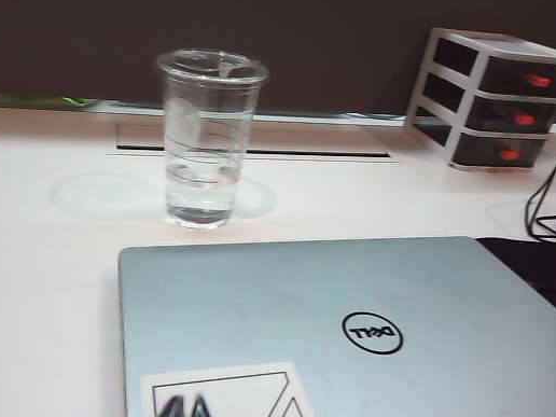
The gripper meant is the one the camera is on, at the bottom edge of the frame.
> from the fingertips, is the closed silver Dell laptop seen at (356, 337) under 10 cm away
Yes or no?
no
